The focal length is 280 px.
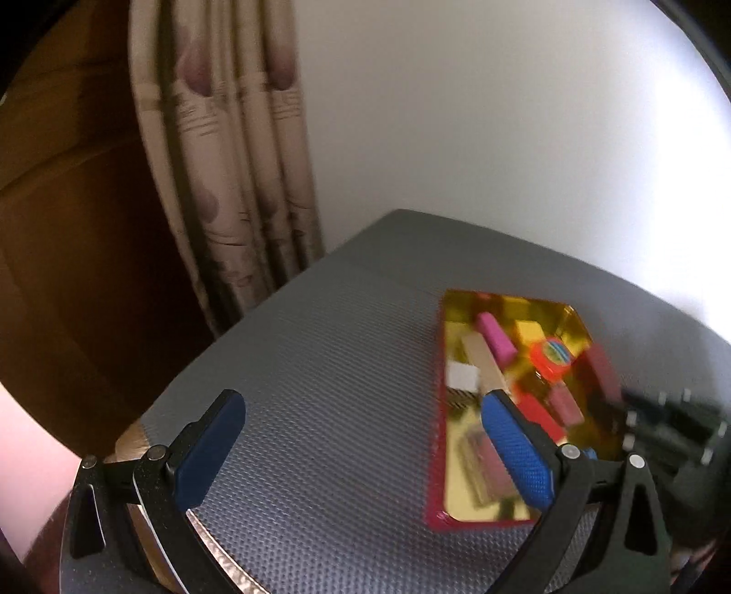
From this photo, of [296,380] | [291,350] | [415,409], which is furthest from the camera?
[291,350]

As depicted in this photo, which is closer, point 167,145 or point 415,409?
point 415,409

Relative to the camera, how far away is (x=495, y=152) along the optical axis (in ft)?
1.438

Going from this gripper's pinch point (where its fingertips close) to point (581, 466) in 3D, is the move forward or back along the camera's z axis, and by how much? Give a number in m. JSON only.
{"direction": "back", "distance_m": 0.078}

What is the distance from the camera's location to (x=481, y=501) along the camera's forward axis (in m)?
0.169

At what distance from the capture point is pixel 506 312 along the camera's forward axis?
301mm

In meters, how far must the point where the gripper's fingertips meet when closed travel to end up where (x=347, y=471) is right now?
0.123

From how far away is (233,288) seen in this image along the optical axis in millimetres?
584

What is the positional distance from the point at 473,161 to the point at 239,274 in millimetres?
545

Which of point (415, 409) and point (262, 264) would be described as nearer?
point (415, 409)

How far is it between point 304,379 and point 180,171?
0.483m

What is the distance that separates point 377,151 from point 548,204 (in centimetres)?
38.6

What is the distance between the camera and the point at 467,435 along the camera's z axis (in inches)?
8.20

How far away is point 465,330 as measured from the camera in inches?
12.34

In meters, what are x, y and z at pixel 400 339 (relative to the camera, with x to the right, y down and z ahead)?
(0.041, 0.034, 0.316)

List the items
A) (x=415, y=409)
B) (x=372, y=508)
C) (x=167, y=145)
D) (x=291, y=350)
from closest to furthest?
(x=372, y=508), (x=415, y=409), (x=291, y=350), (x=167, y=145)

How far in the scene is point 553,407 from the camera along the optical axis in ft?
0.704

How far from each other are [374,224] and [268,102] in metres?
0.417

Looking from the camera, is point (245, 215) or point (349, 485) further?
point (245, 215)

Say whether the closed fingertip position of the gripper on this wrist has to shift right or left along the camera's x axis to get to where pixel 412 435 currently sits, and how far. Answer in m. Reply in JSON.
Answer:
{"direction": "right", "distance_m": 0.042}

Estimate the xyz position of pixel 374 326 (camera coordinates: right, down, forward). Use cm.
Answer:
(1.2, 2.0, 33.4)

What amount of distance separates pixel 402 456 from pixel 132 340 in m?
0.468

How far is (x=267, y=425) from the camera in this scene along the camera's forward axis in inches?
9.33

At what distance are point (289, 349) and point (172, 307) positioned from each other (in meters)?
0.283

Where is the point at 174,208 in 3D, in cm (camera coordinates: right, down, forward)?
(-33.6, -17.8, 39.6)

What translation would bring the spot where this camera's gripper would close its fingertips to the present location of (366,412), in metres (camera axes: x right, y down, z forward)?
(0.002, 0.060, 0.116)

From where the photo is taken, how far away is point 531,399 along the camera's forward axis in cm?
21.6
